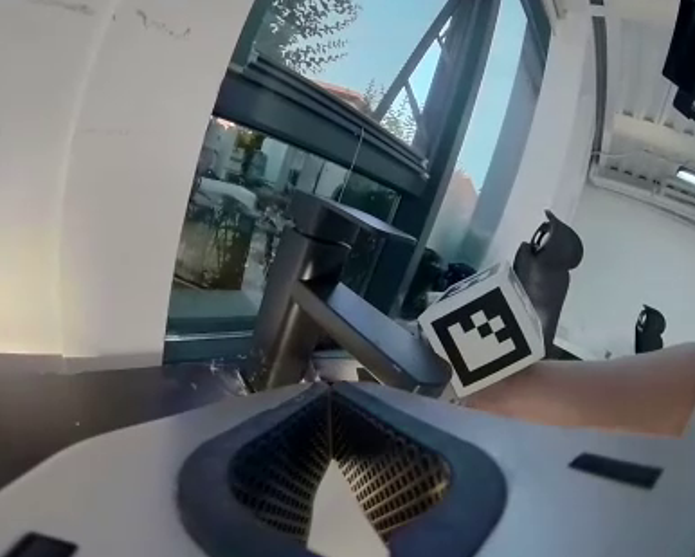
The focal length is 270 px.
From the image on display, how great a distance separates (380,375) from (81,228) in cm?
23.2

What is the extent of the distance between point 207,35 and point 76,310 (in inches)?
9.77

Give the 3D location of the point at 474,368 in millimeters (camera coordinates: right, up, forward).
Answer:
(85, -61, 173)

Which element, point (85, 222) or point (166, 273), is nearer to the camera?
point (85, 222)

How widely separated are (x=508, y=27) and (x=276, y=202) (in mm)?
1594

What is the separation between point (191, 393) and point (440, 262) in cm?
144.8

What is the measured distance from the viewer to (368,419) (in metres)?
0.086

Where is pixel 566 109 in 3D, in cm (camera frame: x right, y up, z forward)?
(137.1, 99.6, 124.7)

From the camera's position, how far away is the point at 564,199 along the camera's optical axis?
206.0 cm

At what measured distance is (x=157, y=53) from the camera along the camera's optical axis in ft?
0.421

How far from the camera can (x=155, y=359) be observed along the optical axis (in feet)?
0.783

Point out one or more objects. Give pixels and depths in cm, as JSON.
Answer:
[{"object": "faucet spout", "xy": [355, 321], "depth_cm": 16.7}]

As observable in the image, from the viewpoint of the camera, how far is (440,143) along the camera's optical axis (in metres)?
0.858

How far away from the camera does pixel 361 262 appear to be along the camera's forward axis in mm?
1039

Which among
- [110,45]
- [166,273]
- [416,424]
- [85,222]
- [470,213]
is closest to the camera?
[416,424]

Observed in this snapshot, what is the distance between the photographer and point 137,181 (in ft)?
0.536

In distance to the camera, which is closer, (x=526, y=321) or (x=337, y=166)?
(x=526, y=321)

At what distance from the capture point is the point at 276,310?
0.686 feet
